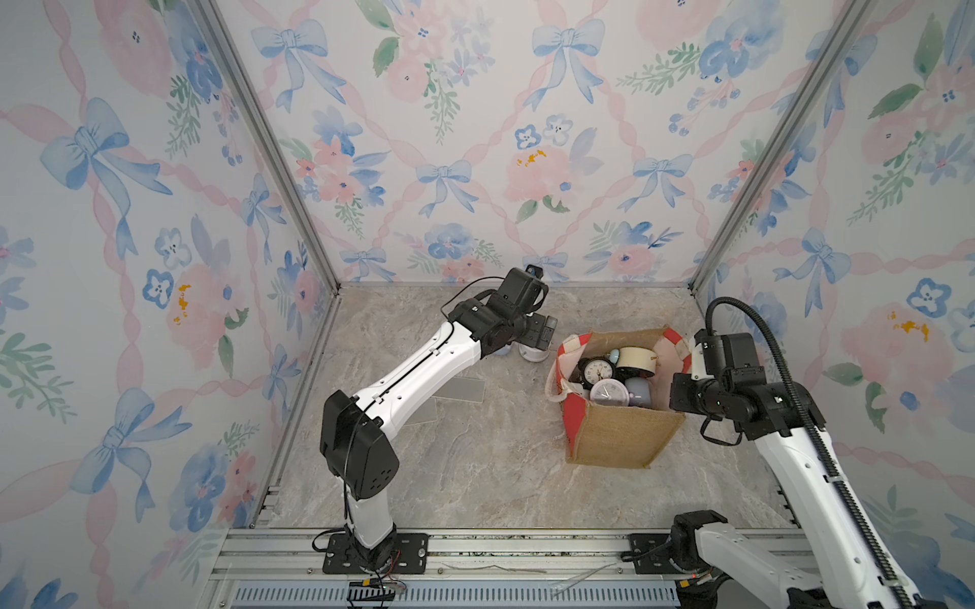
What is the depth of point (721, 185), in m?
1.004
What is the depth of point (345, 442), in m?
0.497
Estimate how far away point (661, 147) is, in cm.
93.5
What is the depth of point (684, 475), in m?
0.862
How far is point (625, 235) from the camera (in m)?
1.134
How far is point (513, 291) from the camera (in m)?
0.599
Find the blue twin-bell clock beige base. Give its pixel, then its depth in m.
(631, 357), 0.858 m
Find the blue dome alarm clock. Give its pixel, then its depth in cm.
(641, 388), 86.2 cm
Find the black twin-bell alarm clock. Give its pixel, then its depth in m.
(591, 370), 0.925 m
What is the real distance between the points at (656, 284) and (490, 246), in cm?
57.0
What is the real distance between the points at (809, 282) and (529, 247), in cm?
68.7
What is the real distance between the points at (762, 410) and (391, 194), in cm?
94.8
